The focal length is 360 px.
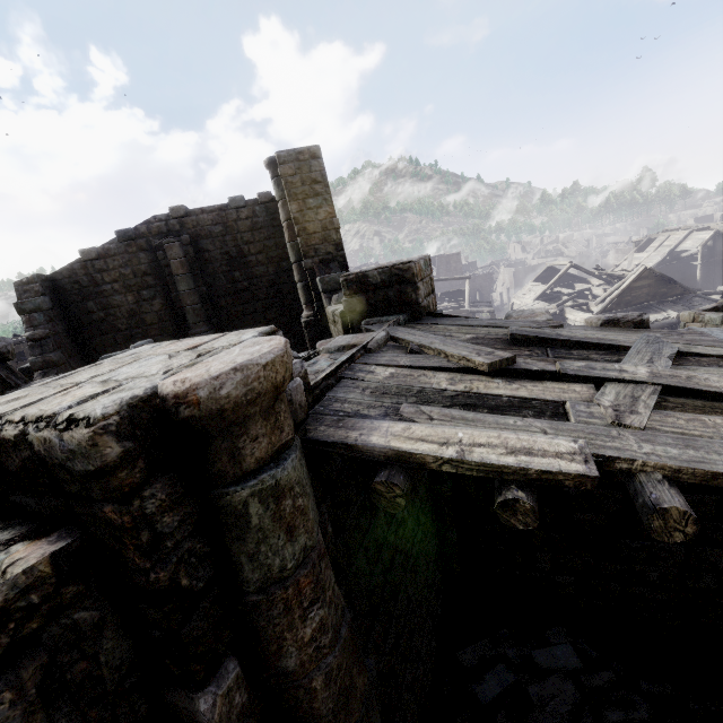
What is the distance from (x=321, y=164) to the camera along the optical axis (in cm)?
1056

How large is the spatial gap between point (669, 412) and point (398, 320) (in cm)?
350

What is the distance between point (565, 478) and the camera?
198 cm

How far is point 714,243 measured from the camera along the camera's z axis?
3700 centimetres

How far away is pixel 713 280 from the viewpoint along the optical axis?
37.9m

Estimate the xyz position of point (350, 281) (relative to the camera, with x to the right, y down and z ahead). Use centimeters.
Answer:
(-18, -133, 606)

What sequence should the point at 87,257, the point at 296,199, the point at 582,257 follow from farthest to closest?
1. the point at 582,257
2. the point at 87,257
3. the point at 296,199

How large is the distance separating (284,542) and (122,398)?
3.44ft

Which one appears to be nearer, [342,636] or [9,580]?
[9,580]

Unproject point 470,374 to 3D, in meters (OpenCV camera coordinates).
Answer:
(1.08, 0.13, 3.57)

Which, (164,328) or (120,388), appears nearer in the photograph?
(120,388)

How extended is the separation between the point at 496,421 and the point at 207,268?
1501 cm

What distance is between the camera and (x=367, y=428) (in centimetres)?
261

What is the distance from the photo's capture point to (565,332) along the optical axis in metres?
4.57

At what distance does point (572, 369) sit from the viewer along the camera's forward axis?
3.37m

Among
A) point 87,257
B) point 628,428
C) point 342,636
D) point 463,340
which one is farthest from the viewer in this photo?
point 87,257

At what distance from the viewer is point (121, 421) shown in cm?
141

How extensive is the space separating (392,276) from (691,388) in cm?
391

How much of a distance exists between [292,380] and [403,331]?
2727 millimetres

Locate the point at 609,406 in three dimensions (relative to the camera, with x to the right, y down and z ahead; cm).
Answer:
(192, 35, 280)

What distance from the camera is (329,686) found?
2.10 metres

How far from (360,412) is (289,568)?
1.31m

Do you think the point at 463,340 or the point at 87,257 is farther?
the point at 87,257
